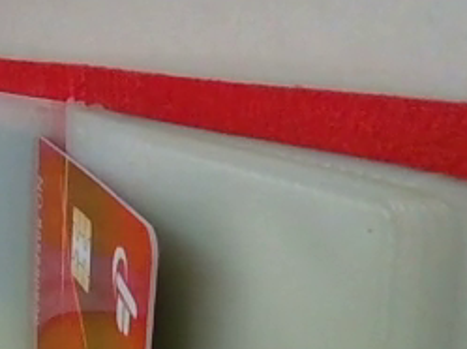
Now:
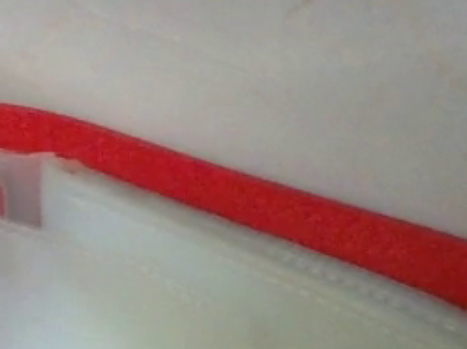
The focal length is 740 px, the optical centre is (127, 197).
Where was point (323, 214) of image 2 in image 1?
[263, 101]
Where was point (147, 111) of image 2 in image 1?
[131, 53]
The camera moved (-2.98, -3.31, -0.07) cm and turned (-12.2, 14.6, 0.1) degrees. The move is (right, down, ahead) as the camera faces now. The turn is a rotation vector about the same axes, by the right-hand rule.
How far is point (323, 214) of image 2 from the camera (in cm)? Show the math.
Same point in image 1: (263, 101)
Lens distortion: small
With the camera's turn undone = (263, 101) rotated by (12.2, -14.6, -0.1) degrees = (74, -65)
Disparity in y = -65 - 214 = -279 px
Pixels from centre = -65 - 197 = -262 px
Depth = (focal length · move down - pixels from centre · move ahead) / disparity = (740 · (-3.31) - (-262) · (-0.07)) / (-279) = (-2449.4 - 18.34) / (-279) = -2467.74 / (-279) = 8.8 cm
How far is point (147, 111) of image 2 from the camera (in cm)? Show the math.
Same point in image 1: (131, 53)
Lens distortion: small
With the camera's turn undone = (131, 53) rotated by (12.2, -14.6, -0.1) degrees = (-69, -129)
Disparity in y = -129 - 111 = -240 px
Pixels from centre = -129 - 197 = -326 px
Depth = (focal length · move down - pixels from centre · move ahead) / disparity = (740 · (-3.31) - (-326) · (-0.07)) / (-240) = (-2449.4 - 22.82) / (-240) = -2472.22 / (-240) = 10.3 cm
